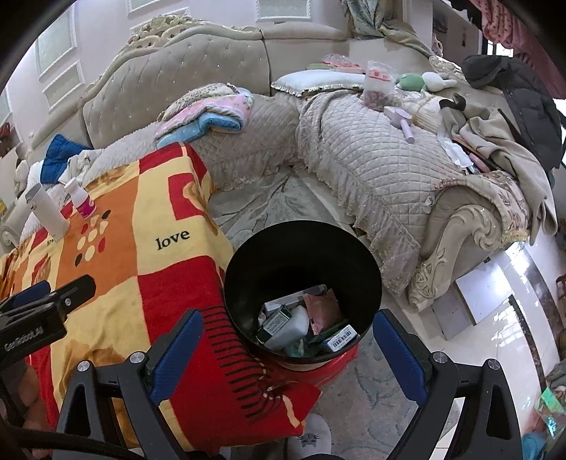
Looking at this photo, would you say the point at (x=371, y=81) is nearer to the camera than the point at (x=448, y=303)?
No.
Looking at this photo, would you say the point at (x=401, y=351) is nearer to the camera than the point at (x=99, y=214)?
Yes.
Looking at this photo, would you say the point at (x=299, y=312) is nearer to the camera than the point at (x=279, y=72)?
Yes.
Does the point at (x=215, y=169) lie beyond 2600 millimeters of the camera?
No.
